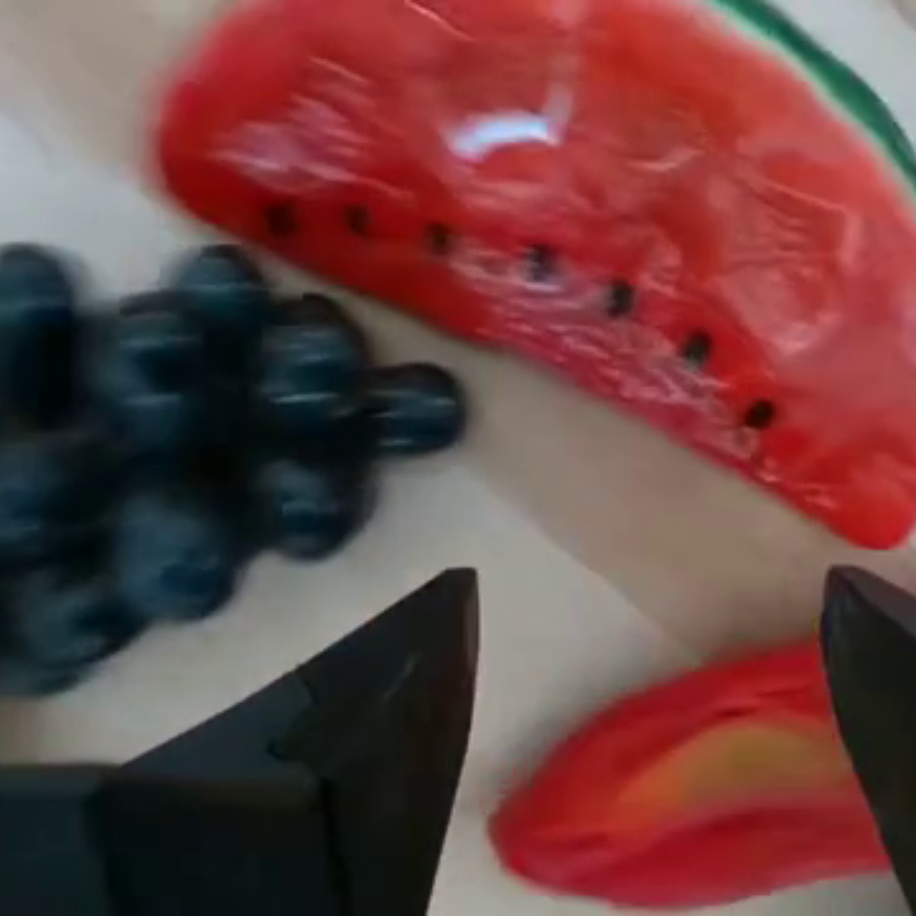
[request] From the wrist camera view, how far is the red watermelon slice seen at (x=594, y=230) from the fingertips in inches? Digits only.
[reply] 2.1
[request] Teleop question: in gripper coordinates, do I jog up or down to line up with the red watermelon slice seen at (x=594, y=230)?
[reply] up
